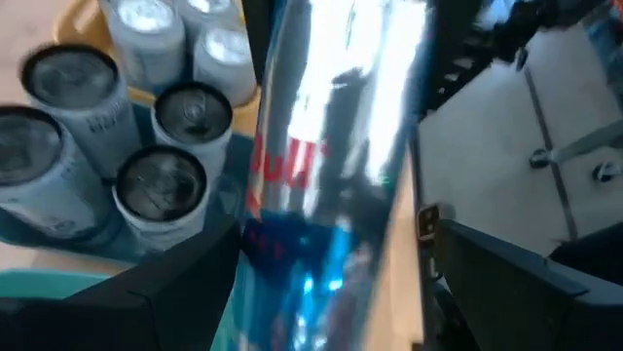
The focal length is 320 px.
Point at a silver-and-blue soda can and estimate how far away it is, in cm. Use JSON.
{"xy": [348, 52], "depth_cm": 7.9}
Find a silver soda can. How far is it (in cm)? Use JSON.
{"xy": [191, 110], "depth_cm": 22.8}
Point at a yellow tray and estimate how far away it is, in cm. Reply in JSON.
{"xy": [81, 27], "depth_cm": 32.7}
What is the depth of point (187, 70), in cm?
34.8
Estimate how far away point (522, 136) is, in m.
1.954
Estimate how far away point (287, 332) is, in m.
0.091
